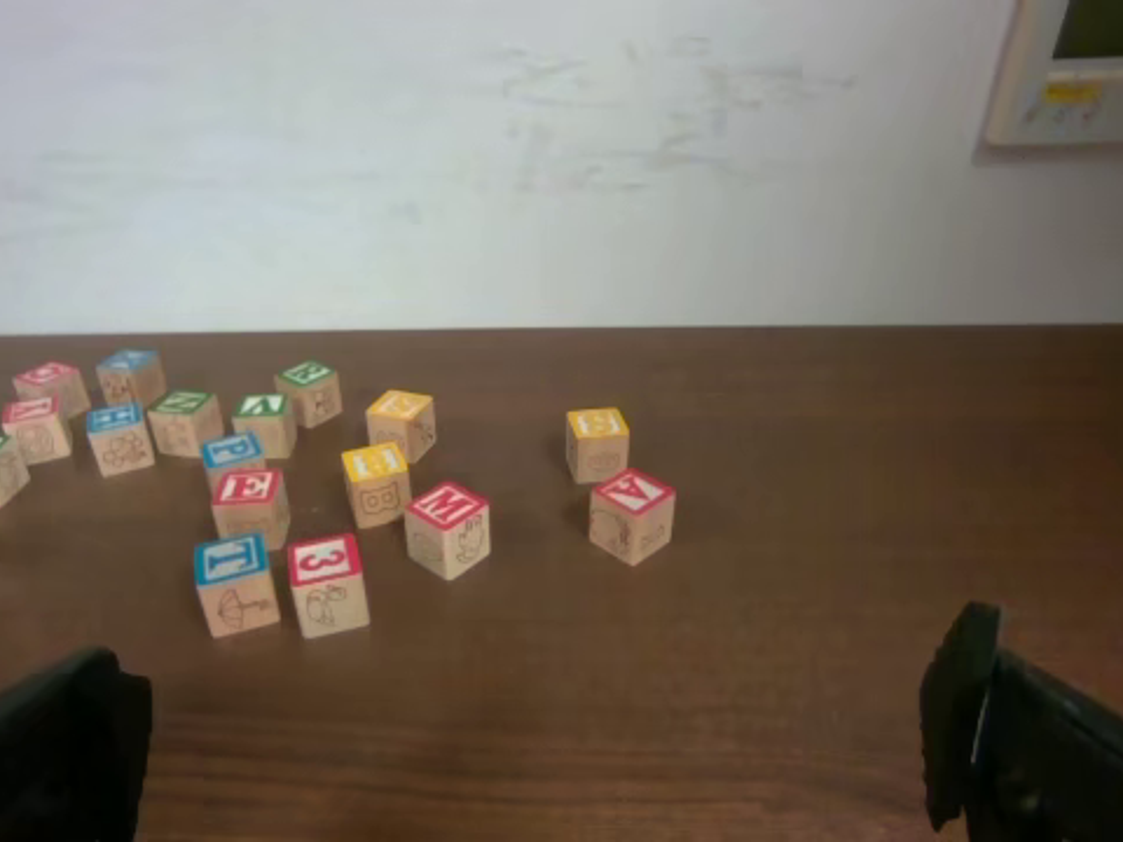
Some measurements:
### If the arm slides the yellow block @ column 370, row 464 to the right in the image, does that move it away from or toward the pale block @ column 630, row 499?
toward

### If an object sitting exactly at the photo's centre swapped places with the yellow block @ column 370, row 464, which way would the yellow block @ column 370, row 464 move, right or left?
right

